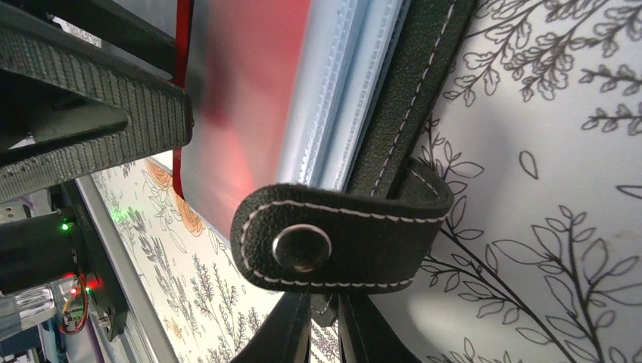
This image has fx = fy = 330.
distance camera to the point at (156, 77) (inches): 3.3
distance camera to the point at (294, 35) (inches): 3.0
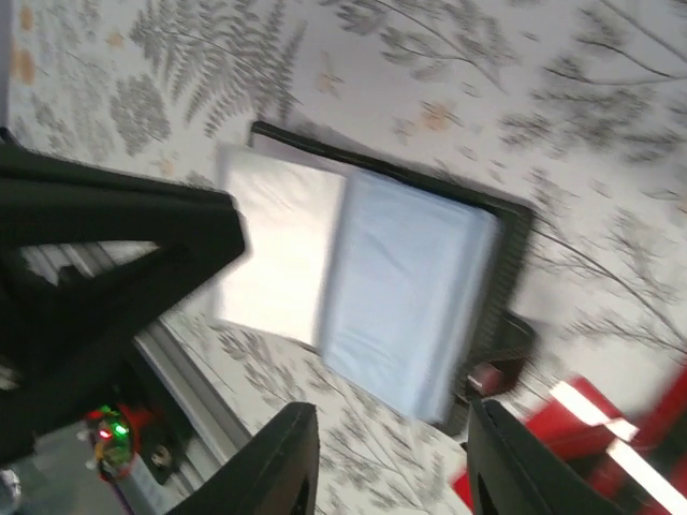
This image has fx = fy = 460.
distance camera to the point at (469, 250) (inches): 6.8
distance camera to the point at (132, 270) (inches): 5.4
